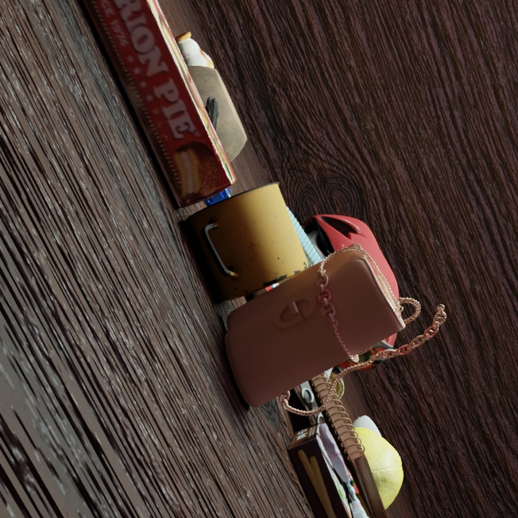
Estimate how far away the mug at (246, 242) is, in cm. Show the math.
Opposite edges: (199, 263), (293, 223)
Physical size ~ 10.2 cm
Apparent size = sqrt((293 - 199)**2 + (263 - 223)**2) = 102 px
Focal length ~ 730 px
Depth = focal length * physical size / apparent size = 730 * 10.2 / 102 = 73.0 cm
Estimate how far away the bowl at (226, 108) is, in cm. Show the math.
Opposite edges: (200, 66), (239, 155)
Physical size ~ 14.9 cm
Apparent size = sqrt((239 - 200)**2 + (155 - 66)**2) = 97 px
Depth = focal length * physical size / apparent size = 730 * 14.9 / 97 = 112.1 cm
